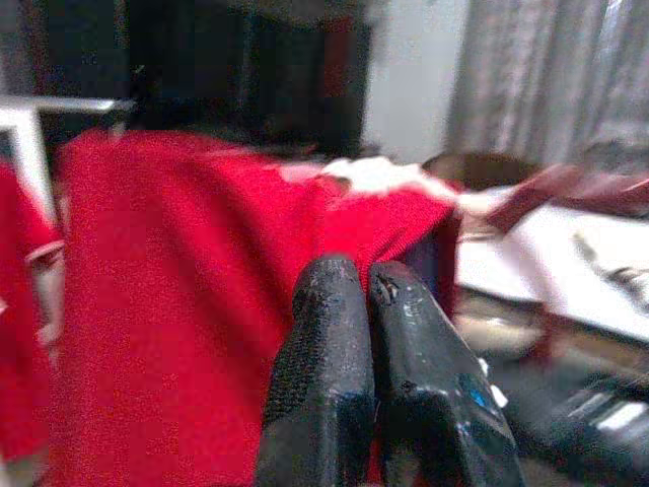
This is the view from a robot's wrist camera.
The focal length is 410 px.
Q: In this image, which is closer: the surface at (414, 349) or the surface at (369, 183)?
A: surface at (414, 349)
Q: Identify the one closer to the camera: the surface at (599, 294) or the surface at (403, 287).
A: surface at (403, 287)
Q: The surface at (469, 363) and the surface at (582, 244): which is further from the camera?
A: surface at (582, 244)
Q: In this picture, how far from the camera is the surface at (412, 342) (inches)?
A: 2.5
